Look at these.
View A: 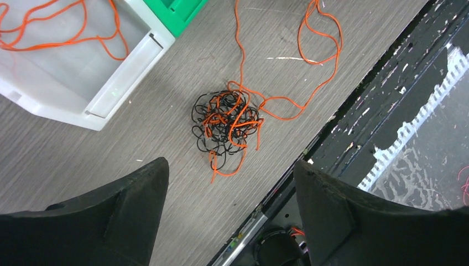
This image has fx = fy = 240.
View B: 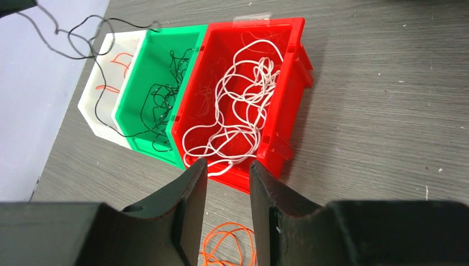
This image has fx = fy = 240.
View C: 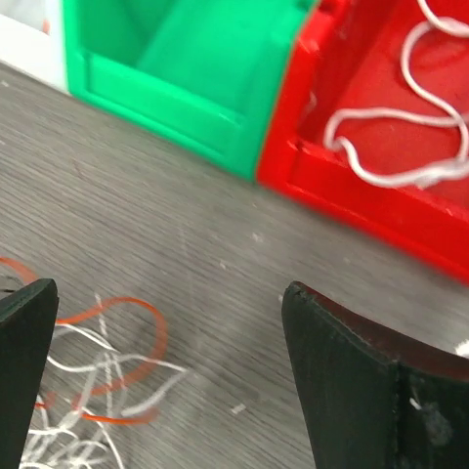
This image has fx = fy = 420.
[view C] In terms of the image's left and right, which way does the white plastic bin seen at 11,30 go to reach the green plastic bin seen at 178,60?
Right
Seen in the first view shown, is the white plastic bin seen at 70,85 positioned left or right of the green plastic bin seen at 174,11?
Left
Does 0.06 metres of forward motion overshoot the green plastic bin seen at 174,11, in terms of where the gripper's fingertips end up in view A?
Nope
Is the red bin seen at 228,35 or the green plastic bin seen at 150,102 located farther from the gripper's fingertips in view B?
The green plastic bin
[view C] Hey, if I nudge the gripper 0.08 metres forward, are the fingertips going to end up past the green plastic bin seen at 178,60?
Nope
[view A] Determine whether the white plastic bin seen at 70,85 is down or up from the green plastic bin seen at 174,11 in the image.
Down
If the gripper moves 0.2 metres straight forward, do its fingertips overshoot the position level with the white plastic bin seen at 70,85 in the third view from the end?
Yep
